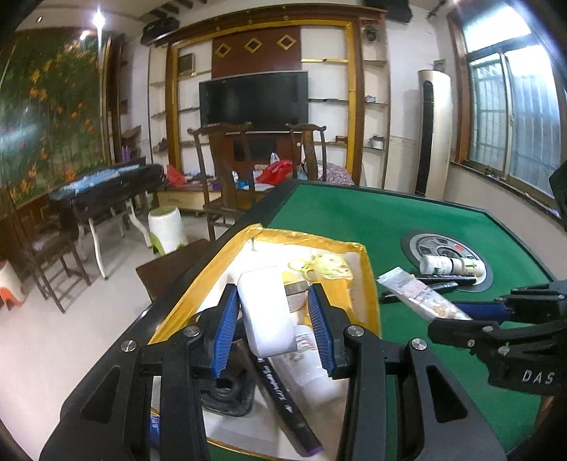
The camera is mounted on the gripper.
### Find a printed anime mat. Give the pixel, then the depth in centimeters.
can't see any printed anime mat

### What's the distance between the point at (313, 267) and the point at (175, 201)? In centimeters, please.
approx. 218.5 centimetres

### need distance the point at (419, 204) to the gold-rimmed tray at (367, 280)
In centimeters, please.
approx. 50.2 centimetres

### How far into the scene is the white rectangular block, counting from the camera? In centimeters, please.
approx. 10.8 centimetres

### Is there a white bottle in this image? (Y/N)
Y

### Where along the depth axis is the black marker at (284, 394), counting from the camera? In centimeters, please.
approx. 13.7 centimetres

